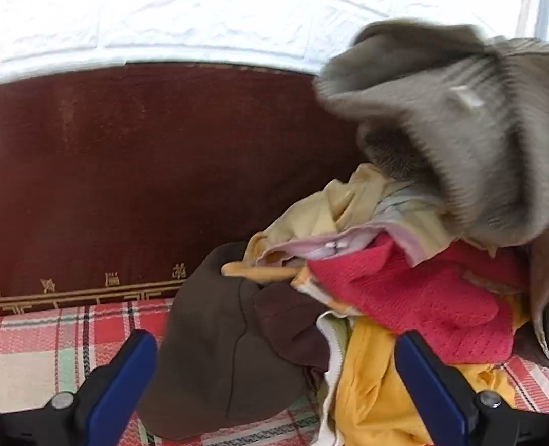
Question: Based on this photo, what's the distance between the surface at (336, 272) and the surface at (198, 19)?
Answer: 23.0 cm

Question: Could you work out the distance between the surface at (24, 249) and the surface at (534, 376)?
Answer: 60.4 cm

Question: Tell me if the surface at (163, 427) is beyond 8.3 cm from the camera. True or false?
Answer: True

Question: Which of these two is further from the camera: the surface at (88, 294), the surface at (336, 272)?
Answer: The surface at (88, 294)

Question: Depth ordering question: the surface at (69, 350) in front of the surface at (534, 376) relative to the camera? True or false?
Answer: True

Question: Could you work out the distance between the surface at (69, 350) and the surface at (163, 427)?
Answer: 12.3 cm

